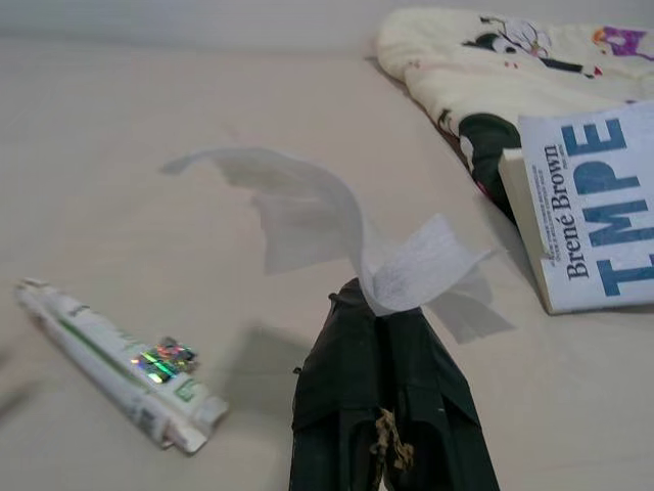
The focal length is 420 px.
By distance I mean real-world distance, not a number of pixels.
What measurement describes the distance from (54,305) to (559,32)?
0.89m

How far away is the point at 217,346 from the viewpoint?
23.2 cm

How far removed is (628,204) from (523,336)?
11.9 centimetres

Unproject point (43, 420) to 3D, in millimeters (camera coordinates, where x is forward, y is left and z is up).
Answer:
(195, 134, -85)

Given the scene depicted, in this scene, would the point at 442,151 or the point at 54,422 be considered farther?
the point at 442,151

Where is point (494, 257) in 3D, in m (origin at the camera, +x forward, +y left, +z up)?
(0.306, -0.123, -0.013)

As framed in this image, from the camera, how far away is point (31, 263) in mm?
276

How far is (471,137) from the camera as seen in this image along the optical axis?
1.340 feet

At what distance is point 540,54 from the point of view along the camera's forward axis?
2.278 feet

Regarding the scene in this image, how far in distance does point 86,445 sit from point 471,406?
7.48 inches

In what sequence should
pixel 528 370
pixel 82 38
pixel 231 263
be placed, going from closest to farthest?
pixel 528 370 → pixel 231 263 → pixel 82 38

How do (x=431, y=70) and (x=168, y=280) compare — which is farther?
(x=431, y=70)

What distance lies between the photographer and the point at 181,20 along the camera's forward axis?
816 mm

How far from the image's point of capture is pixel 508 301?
10.76 inches

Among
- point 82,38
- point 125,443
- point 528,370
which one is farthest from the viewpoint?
point 82,38

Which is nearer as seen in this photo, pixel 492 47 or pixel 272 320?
pixel 272 320

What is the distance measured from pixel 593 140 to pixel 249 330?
0.27 m

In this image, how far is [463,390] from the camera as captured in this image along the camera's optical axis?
7.1 centimetres

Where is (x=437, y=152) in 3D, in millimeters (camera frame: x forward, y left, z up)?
(448, -119, 94)

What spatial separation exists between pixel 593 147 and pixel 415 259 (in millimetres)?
274

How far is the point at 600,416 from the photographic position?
0.697 ft

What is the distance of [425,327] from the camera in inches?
3.01

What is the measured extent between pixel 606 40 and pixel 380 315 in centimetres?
91.0
